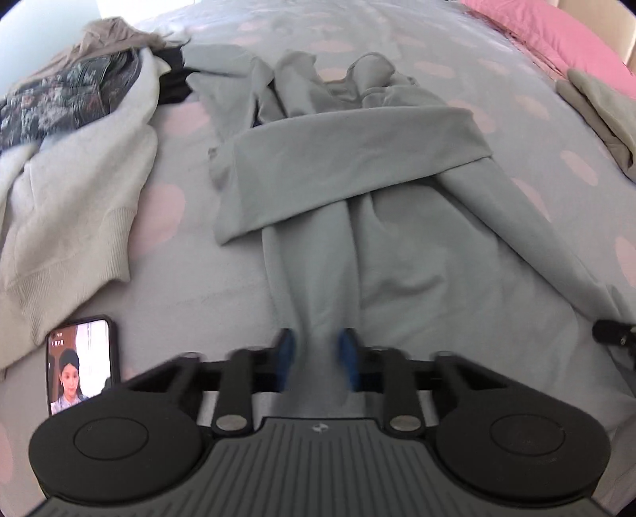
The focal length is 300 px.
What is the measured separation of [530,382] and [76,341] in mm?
299

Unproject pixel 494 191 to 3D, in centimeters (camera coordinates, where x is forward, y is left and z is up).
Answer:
(18.8, -12.8, 5.7)

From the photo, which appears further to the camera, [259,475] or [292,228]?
[292,228]

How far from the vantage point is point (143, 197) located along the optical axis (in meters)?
0.212

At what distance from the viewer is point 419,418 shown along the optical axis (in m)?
0.062

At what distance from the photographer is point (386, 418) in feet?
0.205

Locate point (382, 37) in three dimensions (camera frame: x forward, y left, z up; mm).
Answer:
(423, -113, 428)

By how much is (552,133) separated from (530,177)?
0.167 metres

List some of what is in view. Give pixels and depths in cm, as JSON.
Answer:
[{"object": "long grey garment", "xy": [397, 254], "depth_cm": 17.7}, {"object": "cream sweater", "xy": [71, 198], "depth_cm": 17.6}, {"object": "lit phone", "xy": [80, 362], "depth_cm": 14.0}]

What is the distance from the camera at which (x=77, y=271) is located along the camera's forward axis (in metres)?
0.164

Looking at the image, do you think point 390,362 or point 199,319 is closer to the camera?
point 390,362

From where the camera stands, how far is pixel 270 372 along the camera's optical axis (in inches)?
3.56

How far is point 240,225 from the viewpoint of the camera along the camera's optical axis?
0.593ft

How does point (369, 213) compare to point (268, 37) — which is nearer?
point (369, 213)

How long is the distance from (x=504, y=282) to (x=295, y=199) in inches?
5.89

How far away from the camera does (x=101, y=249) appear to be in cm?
16.8

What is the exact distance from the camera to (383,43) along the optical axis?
40.3 cm

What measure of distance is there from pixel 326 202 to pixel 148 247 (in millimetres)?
130
